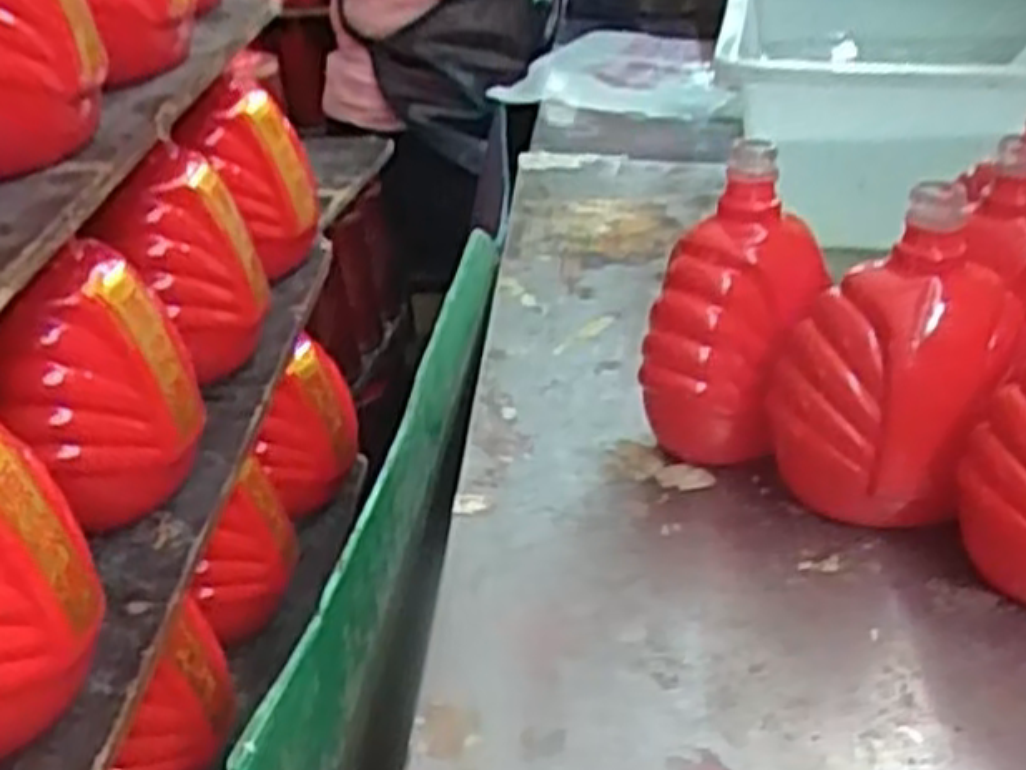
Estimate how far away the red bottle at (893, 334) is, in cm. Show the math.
Endpoints: (964, 189), (826, 518)
True size: about 17.4 cm
Size in pixels = sqrt((964 - 826)^2 + (518 - 189)^2) = 357 px
Focal length: about 1190 px
Distance from the camera = focal length * true size / size in pixels = 1190 * 17.4 / 357 = 58.0 cm
